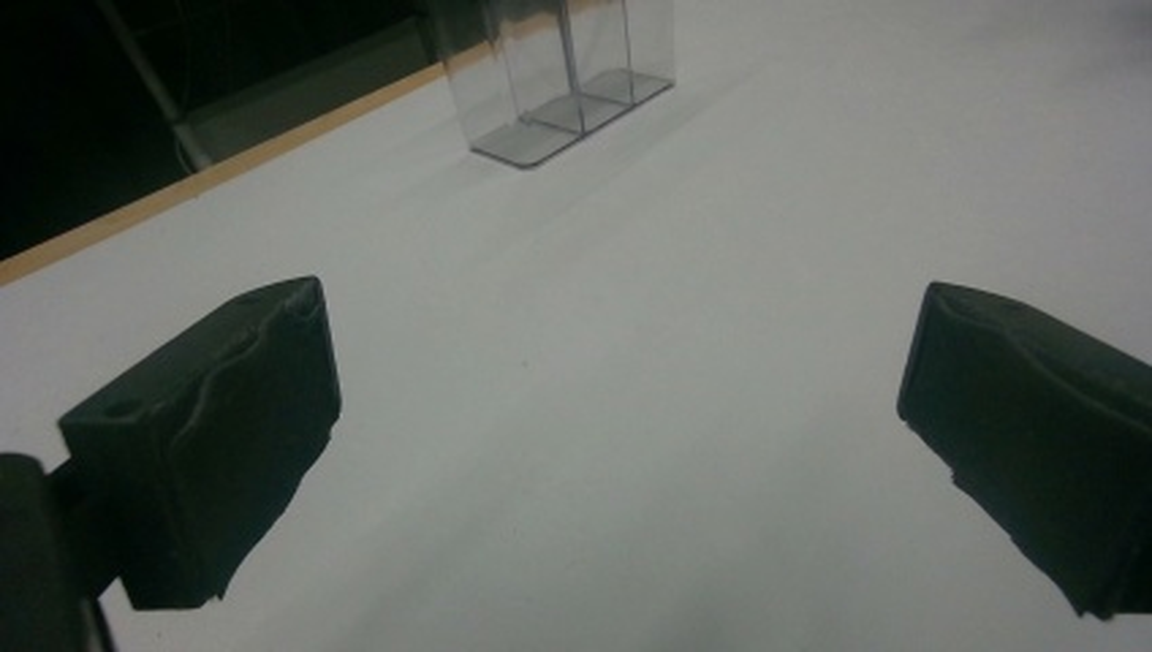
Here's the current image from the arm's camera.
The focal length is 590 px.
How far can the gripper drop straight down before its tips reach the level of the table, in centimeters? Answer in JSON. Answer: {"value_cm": 7.5}
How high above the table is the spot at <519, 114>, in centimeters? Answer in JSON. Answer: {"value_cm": 3.0}
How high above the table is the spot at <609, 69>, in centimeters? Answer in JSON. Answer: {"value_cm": 3.0}
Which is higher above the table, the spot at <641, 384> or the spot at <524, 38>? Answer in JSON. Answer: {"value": "spot at <524, 38>"}
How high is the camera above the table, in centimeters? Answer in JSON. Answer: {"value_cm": 14.4}
